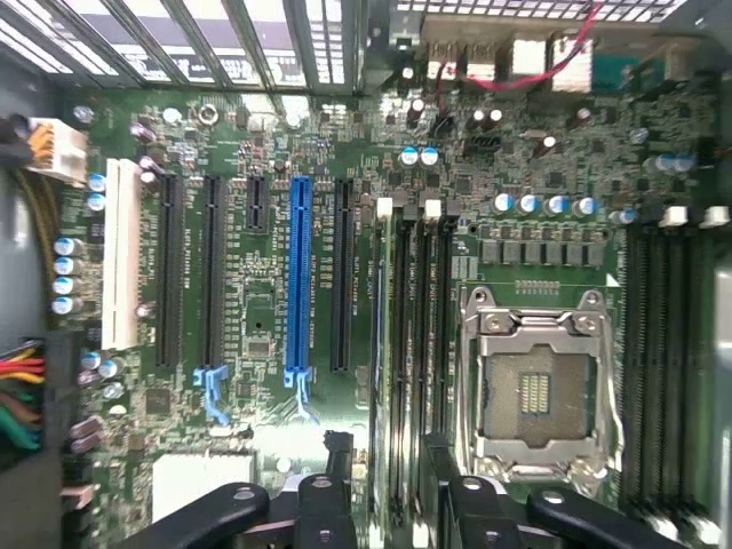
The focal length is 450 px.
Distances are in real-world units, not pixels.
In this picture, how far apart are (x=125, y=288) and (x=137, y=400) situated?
5.7cm

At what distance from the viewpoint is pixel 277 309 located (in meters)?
0.221

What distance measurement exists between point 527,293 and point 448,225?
5.5 cm

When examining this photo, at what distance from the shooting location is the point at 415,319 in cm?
22.1

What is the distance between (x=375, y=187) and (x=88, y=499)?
205mm

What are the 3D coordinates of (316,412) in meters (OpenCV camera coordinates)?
(-0.024, 0.065, 0.221)

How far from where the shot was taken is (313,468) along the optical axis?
22.1cm

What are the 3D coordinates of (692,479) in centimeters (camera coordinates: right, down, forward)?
(16.5, 10.1, 22.4)

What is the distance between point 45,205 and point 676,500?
339 mm

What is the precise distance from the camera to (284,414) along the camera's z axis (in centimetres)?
22.0

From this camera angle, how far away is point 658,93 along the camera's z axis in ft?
0.719

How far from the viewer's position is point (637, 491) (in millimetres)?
224

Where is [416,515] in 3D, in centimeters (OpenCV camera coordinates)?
(2.5, 11.4, 21.7)

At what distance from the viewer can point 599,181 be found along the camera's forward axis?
8.90 inches

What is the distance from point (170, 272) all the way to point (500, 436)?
0.177 meters

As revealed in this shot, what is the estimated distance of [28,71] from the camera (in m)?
0.201

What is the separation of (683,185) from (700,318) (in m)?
0.068

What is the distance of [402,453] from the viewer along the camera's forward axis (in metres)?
0.220
